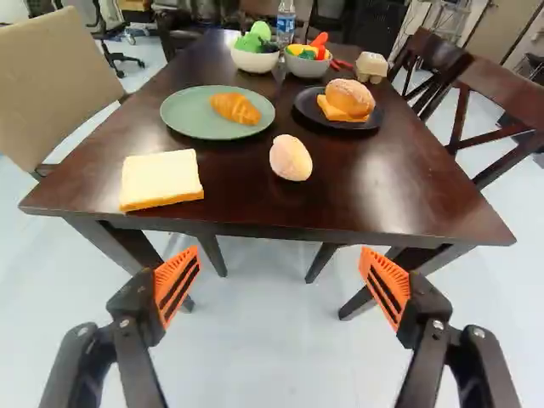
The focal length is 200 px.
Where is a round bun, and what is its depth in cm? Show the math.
Position in the image: (348, 95)
Endpoints: (327, 84), (373, 108)
Size in pixels = √((373 − 327)² + (108 − 84)²) = 52 px
Physical size ≈ 13.0 cm
Distance = focal length × physical size / size in pixels = 200 × 13.0 / 52 = 50.0 cm
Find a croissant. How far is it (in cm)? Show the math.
Position in the image: (231, 105)
Endpoints: (231, 120), (240, 93)
Size in pixels = √((240 − 231)² + (120 − 93)²) = 28 px
Physical size ≈ 6.4 cm
Distance = focal length × physical size / size in pixels = 200 × 6.4 / 28 = 45.7 cm
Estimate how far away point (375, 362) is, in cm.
80.6
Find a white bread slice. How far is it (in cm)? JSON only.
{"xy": [157, 178], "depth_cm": 30.8}
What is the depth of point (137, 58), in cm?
245.7
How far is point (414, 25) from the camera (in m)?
3.004
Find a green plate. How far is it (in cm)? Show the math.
Position in the image: (188, 112)
Endpoints: (160, 112), (274, 112)
Size in pixels = 274 − 160 = 114 px
Physical size ≈ 25.1 cm
Distance = focal length × physical size / size in pixels = 200 × 25.1 / 114 = 44.0 cm
